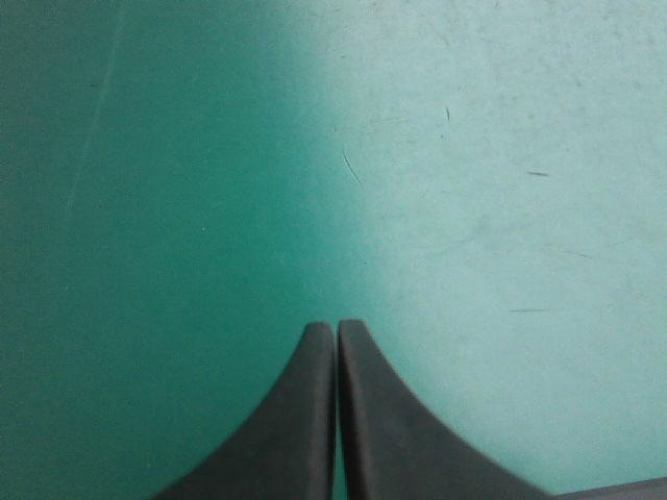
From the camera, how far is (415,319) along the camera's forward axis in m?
0.208

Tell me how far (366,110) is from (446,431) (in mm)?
187

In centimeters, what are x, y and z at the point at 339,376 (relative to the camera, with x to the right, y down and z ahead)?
(0.2, 2.9, 9.9)

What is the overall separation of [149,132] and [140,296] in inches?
3.18

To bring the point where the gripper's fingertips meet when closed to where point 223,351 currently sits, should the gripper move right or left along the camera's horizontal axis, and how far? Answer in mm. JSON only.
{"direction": "left", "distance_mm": 45}

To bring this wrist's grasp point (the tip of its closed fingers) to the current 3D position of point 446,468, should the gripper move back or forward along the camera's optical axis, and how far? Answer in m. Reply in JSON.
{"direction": "back", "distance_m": 0.057}

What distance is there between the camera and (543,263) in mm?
208

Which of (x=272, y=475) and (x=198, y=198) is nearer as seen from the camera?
(x=272, y=475)

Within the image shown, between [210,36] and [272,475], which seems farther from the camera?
[210,36]

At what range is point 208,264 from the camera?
22.8 centimetres

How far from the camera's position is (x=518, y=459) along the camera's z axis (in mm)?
187

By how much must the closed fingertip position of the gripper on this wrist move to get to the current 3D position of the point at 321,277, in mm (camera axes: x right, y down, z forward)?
(-5, -9, 98)

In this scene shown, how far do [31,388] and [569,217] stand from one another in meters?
0.237

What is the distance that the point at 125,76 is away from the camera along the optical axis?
0.265 meters

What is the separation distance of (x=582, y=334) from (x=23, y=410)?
22.9 centimetres

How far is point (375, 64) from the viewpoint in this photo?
24.8 centimetres

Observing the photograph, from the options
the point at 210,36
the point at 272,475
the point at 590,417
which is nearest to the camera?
the point at 272,475

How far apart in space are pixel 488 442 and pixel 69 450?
16.6cm

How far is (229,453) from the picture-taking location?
69 millimetres

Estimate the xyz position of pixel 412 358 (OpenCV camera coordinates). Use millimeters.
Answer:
(33, 53, 203)

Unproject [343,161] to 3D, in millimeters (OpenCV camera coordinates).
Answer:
(6, -28, 234)

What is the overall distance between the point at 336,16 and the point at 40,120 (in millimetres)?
159

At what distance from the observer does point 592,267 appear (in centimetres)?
20.5

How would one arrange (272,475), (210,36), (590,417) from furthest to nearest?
(210,36) → (590,417) → (272,475)

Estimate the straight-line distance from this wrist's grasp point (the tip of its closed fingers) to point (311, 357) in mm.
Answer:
24

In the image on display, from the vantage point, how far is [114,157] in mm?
252

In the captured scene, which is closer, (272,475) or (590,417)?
(272,475)
